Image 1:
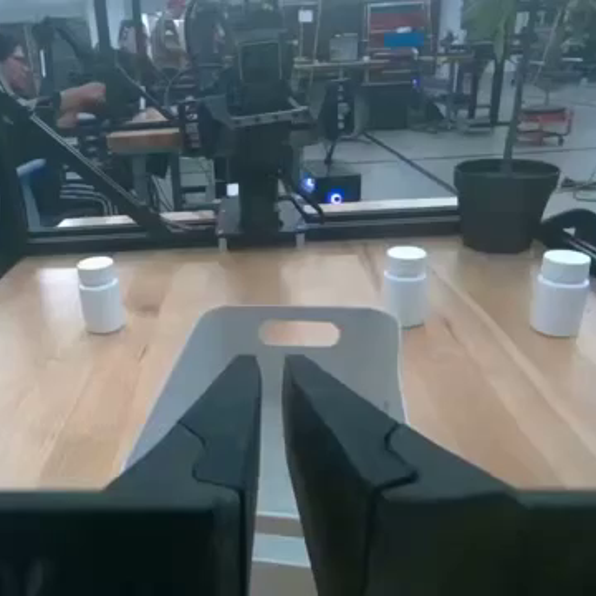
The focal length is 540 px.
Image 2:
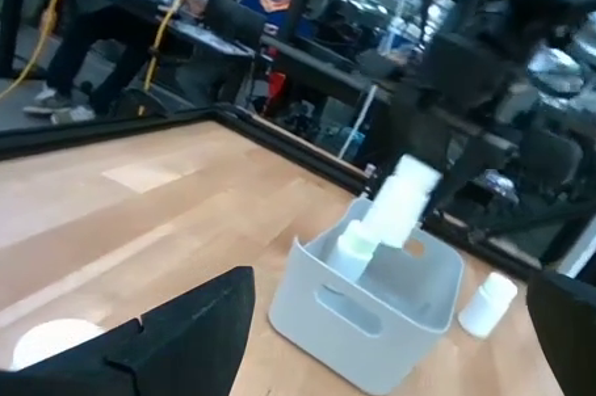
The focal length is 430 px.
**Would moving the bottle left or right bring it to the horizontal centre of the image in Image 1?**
Right

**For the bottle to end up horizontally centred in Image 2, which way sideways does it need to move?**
Left

